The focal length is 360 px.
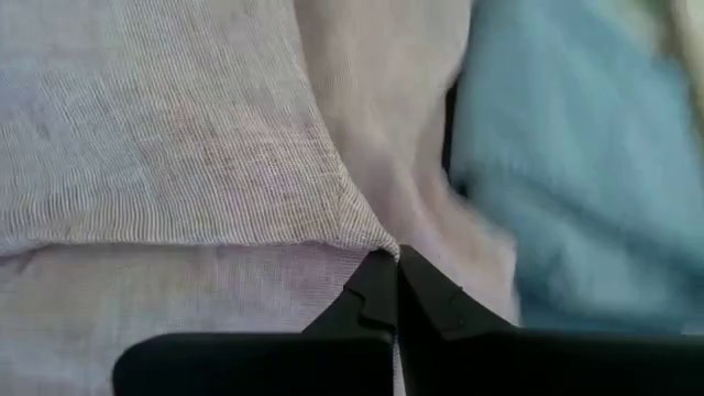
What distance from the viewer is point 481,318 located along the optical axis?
6.2 cm

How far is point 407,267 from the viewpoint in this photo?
8.6 cm

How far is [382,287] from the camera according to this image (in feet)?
0.245

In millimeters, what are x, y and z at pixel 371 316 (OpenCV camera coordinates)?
(3, 20, 63)

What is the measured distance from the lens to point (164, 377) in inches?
1.41

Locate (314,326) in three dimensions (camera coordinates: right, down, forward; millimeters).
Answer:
(-6, 21, 60)

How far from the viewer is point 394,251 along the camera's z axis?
0.322 feet

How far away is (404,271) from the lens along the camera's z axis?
0.084 metres

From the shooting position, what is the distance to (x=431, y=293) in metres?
0.073

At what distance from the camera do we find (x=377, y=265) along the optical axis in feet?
0.284

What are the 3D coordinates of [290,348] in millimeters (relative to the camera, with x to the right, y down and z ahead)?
(-6, 14, 34)

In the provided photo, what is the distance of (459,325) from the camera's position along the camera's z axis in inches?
2.37

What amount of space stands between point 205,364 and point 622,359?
0.041 m
